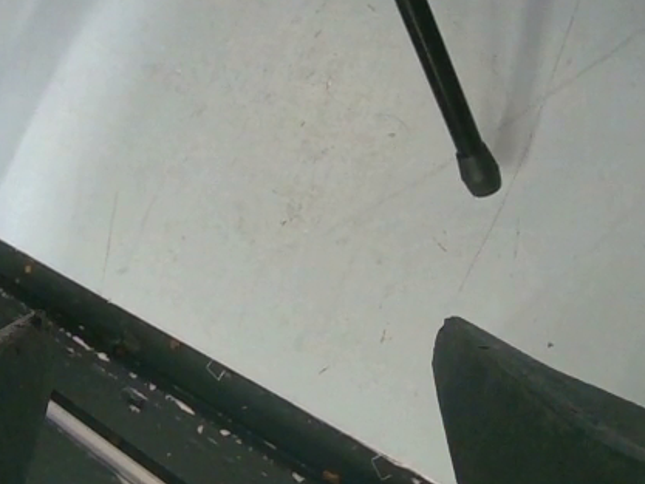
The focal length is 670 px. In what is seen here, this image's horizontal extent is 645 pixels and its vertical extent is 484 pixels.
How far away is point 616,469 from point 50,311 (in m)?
0.481

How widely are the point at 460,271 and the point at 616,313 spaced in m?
0.077

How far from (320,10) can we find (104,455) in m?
0.326

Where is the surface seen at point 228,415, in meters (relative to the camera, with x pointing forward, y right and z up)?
(0.412, -0.060, -0.109)

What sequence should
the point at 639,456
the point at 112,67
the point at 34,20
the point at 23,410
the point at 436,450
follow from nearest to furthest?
the point at 639,456 < the point at 23,410 < the point at 436,450 < the point at 112,67 < the point at 34,20

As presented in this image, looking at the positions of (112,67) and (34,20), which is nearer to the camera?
(112,67)

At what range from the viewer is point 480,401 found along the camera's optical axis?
0.124 metres

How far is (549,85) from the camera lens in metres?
0.371

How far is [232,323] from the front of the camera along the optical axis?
414 mm

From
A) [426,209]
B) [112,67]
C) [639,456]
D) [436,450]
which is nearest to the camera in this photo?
[639,456]

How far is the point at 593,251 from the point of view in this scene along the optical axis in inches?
13.47

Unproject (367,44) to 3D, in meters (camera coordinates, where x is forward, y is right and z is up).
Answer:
(0.423, 0.026, 0.123)

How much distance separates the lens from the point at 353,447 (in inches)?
14.68

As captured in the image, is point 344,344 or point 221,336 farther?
point 221,336

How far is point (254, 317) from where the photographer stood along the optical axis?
1.340 feet

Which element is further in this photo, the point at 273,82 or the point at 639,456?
the point at 273,82

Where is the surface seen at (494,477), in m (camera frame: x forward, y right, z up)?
(0.117, 0.029, -0.040)

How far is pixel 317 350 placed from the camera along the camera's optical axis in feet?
1.271

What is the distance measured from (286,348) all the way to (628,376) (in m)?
0.178

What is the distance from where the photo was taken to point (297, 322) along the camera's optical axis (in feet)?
1.299

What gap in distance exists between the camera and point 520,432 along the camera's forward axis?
107mm

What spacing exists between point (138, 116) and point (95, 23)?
0.355ft

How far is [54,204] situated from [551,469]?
0.477 metres
